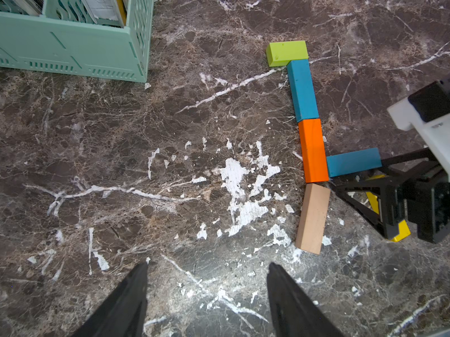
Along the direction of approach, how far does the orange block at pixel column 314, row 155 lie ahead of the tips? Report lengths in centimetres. 19.5 cm
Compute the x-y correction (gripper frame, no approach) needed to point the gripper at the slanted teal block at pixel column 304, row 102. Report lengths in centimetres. right by 14.8 cm, up by 4.2 cm
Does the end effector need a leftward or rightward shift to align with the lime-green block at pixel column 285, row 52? right
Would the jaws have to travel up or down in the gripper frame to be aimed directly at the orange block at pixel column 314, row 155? down
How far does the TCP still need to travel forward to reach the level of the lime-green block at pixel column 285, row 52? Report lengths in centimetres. 27.5 cm
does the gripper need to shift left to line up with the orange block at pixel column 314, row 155 no
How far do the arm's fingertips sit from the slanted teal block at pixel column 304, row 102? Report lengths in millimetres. 281 mm
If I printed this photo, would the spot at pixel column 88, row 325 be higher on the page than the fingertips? no
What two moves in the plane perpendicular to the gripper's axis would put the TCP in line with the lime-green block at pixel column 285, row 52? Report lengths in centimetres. right by 12.2 cm, up by 10.6 cm
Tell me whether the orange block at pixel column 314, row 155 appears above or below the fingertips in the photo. above
